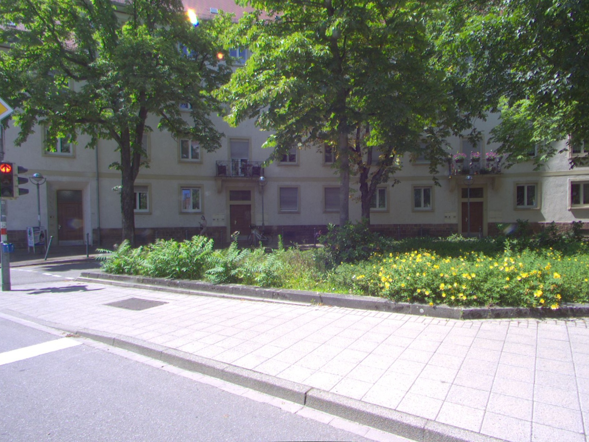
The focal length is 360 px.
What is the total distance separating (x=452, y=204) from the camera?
23451 mm

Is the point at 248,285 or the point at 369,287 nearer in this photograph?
the point at 369,287

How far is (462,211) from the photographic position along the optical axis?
23458mm

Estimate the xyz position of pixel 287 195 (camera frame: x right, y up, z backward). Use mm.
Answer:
(-449, 1646, -24213)

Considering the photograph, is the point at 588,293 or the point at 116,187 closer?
the point at 588,293

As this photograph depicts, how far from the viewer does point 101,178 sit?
2119 cm

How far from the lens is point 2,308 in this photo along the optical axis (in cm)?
717

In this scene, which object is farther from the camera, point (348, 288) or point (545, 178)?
point (545, 178)

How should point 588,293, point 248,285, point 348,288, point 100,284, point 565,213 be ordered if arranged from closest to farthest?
point 588,293, point 348,288, point 248,285, point 100,284, point 565,213

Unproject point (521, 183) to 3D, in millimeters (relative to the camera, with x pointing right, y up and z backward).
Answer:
(14385, 2261, -22322)

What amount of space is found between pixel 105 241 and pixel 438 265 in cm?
2015

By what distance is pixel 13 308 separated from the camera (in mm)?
7141

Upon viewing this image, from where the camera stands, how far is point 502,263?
5.92 metres

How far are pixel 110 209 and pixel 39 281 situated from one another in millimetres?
11779

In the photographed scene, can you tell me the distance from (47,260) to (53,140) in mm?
5167

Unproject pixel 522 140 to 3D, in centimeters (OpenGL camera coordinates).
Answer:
(1116, 376, -1724)

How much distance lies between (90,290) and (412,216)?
19.9m

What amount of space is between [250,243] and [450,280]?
16472 mm

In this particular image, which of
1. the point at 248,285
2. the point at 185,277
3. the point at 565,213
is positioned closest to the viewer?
the point at 248,285

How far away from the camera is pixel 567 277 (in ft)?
16.2

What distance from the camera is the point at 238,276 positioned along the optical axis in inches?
310

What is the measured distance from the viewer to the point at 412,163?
23810 millimetres

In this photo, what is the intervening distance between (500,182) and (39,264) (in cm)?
2506
